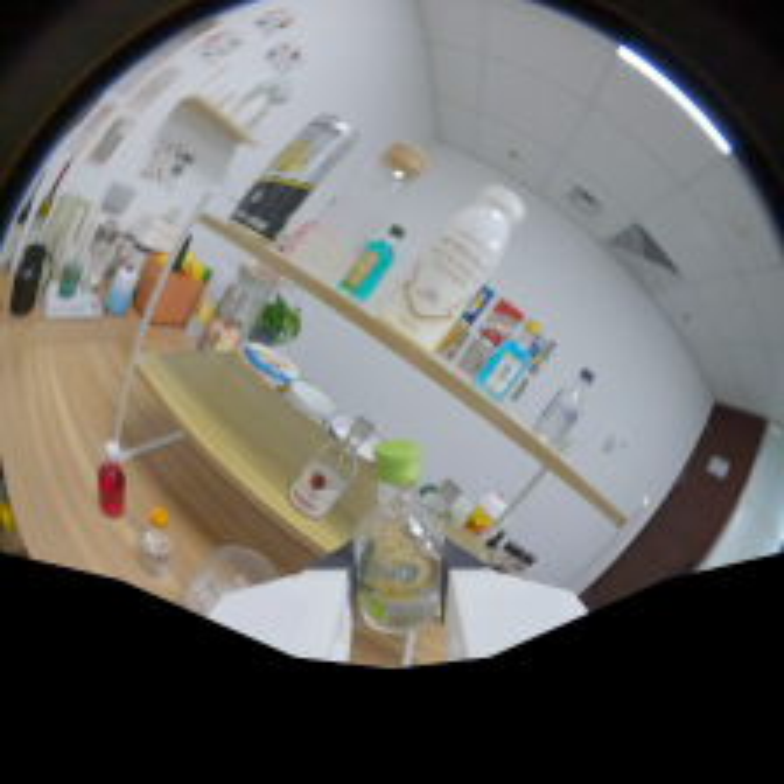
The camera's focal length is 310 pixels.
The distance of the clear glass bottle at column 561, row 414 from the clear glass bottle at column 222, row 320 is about seven hundred forty-five millimetres.
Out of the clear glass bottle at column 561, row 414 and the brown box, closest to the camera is the clear glass bottle.
